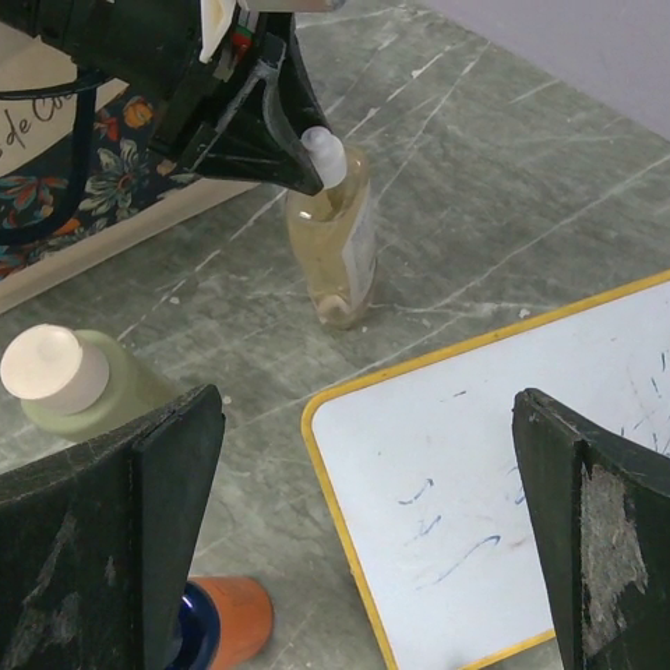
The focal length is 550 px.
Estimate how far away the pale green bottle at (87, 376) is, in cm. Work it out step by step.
Real size: about 6.7 cm
Edge pixels: (45, 430), (116, 340)
Size in pixels = sqrt((116 - 45)^2 + (430 - 340)^2) = 115 px
Depth = focal length * real size / size in pixels = 550 * 6.7 / 115 = 32.0 cm
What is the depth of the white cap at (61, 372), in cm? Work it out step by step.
Real size: about 5.7 cm
Edge pixels: (9, 346), (101, 392)
Size in pixels = sqrt((101 - 9)^2 + (392 - 346)^2) = 103 px
Depth = focal length * real size / size in pixels = 550 * 5.7 / 103 = 30.4 cm
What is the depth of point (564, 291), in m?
0.492
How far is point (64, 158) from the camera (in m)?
0.405
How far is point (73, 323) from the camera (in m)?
0.498
